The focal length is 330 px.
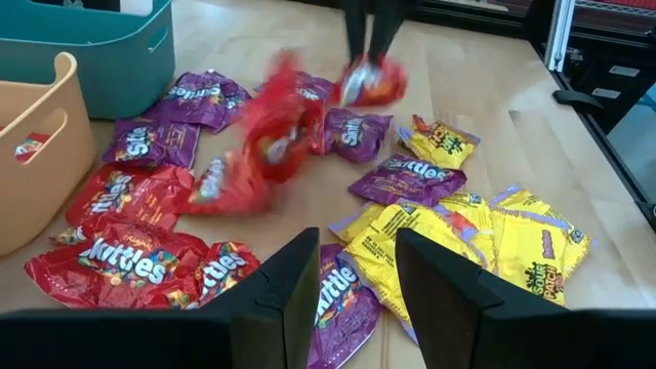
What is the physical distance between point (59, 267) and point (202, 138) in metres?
0.153

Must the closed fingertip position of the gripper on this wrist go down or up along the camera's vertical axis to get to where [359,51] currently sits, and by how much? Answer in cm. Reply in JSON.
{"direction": "up", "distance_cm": 11.1}

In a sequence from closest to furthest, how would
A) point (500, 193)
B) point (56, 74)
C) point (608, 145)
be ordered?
point (56, 74) < point (500, 193) < point (608, 145)

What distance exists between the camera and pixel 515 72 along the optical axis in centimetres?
47.9

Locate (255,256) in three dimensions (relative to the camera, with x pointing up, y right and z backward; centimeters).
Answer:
(-4.7, -5.1, -22.5)

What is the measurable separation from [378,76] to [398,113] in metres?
0.154

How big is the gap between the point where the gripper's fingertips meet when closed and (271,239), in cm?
13.8

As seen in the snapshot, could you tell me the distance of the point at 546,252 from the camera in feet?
0.754

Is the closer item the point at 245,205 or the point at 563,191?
the point at 245,205

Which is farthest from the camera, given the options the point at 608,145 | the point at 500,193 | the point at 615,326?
the point at 608,145

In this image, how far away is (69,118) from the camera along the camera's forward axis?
0.721ft

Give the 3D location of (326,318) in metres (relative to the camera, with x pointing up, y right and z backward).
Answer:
(-0.073, -0.002, -0.185)

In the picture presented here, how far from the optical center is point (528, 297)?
0.063m

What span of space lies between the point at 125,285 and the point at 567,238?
299mm

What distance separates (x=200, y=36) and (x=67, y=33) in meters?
0.148

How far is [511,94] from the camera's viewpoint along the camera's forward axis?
427mm

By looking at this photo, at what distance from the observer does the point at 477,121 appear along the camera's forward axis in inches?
14.75

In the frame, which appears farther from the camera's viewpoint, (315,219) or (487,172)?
(487,172)

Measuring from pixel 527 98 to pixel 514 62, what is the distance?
0.370ft

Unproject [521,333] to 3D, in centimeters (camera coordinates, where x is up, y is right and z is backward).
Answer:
(-2.1, 2.8, -4.8)

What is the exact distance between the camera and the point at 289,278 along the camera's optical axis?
0.071 m

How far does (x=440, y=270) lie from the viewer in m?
0.074

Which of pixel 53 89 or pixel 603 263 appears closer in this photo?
pixel 53 89

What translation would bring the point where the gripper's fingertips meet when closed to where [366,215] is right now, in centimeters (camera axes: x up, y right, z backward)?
(-0.1, 1.6, -13.3)

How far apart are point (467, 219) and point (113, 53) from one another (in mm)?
301

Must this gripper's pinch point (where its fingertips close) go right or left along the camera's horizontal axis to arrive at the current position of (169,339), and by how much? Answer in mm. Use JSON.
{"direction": "left", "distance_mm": 27}

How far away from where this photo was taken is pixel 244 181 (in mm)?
235
